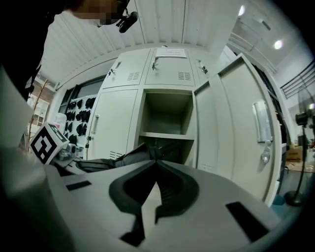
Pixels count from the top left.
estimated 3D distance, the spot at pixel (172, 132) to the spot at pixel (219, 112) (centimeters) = 50.7
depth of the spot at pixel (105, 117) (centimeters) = 34.0
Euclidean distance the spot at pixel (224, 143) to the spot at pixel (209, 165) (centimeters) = 8.9
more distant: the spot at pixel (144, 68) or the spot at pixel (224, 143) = spot at pixel (144, 68)
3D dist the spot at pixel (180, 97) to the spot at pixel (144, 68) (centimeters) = 28.3
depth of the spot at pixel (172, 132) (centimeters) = 68.2
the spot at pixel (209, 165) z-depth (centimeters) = 19.8
